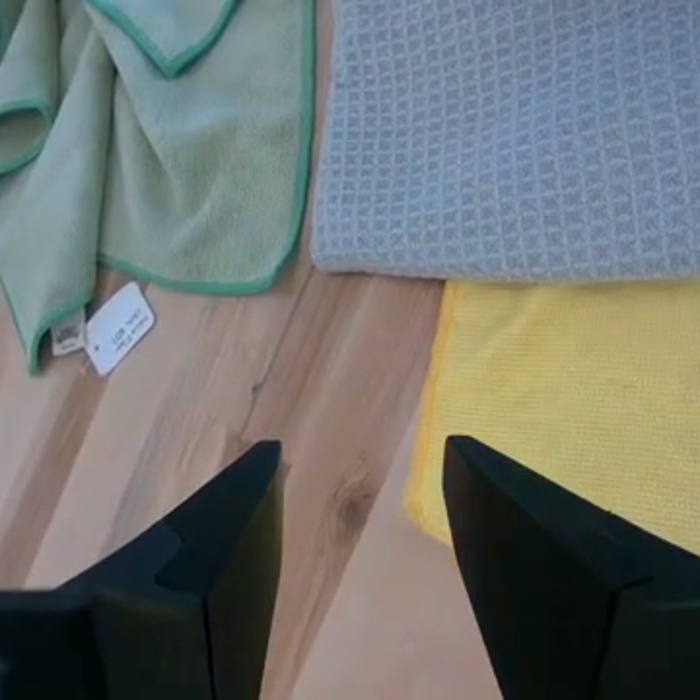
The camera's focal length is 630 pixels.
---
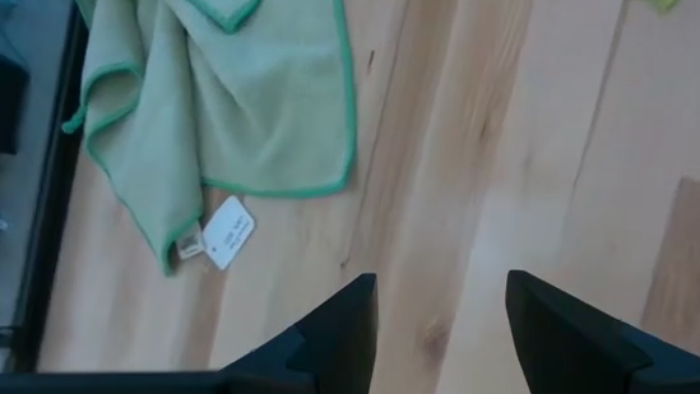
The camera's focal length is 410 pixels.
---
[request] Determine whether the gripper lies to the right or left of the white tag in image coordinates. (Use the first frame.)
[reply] Right.
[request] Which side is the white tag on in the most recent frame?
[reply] Left.
